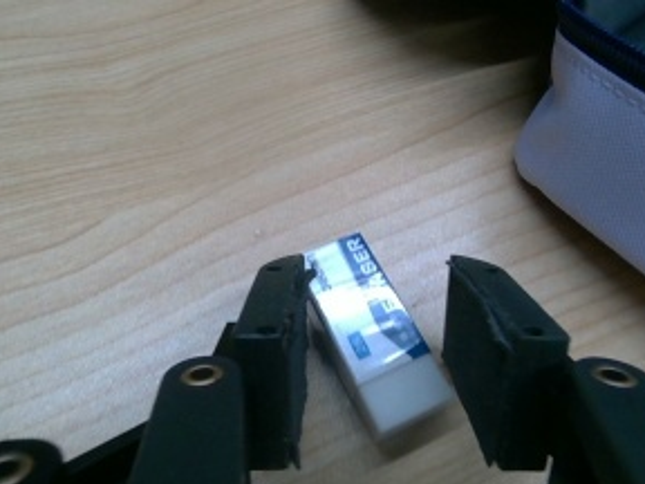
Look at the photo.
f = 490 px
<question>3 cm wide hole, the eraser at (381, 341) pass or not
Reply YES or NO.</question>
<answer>YES</answer>
